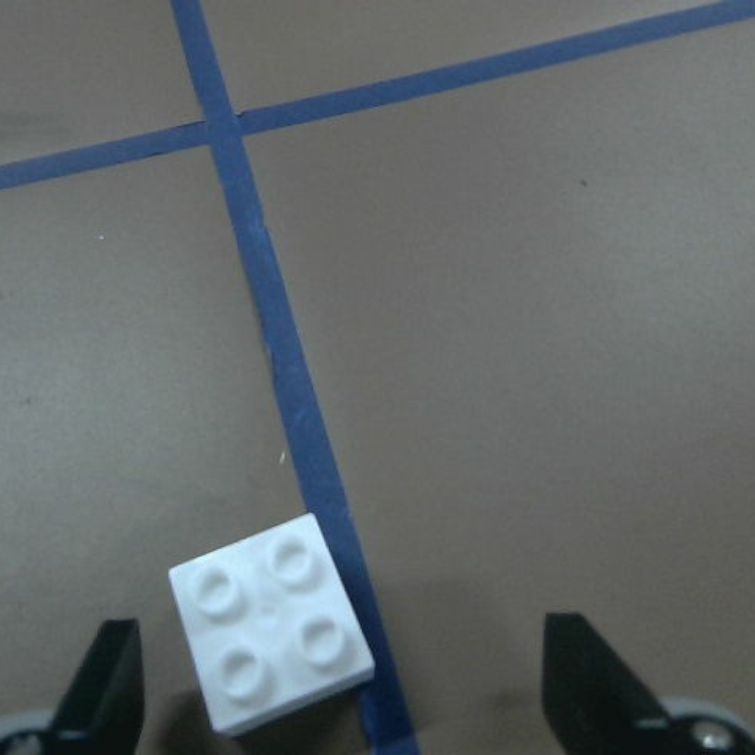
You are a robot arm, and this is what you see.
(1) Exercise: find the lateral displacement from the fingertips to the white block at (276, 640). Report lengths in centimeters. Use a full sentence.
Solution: The lateral offset of the white block at (276, 640) from the gripper fingertips is 1.4 centimeters to the left.
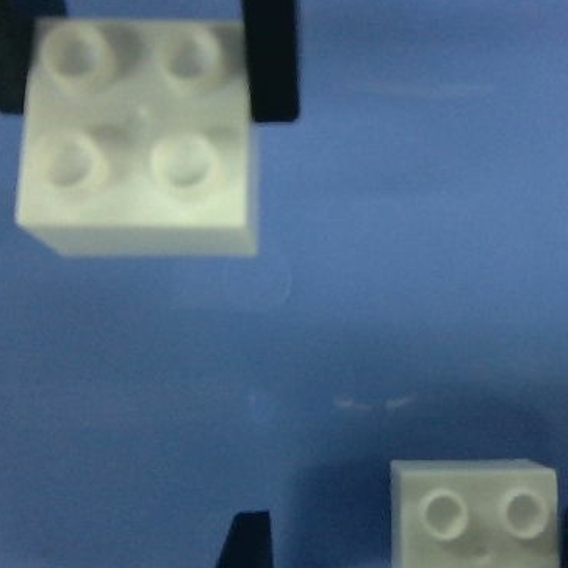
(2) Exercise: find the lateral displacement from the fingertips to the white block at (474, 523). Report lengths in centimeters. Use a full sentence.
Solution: The lateral offset of the white block at (474, 523) from the gripper fingertips is 1.0 centimeters to the right.
